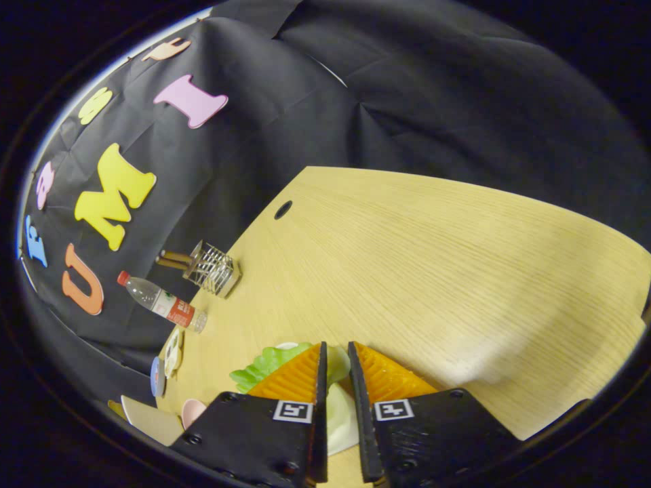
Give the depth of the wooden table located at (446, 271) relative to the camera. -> 14.5 cm.
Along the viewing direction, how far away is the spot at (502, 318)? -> 9.0 cm.
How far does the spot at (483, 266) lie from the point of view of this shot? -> 12.4 cm.
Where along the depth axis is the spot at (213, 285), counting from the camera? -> 39.8 cm.
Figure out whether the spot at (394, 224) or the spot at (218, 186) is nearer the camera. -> The spot at (394, 224).
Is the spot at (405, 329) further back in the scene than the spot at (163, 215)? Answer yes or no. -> No.
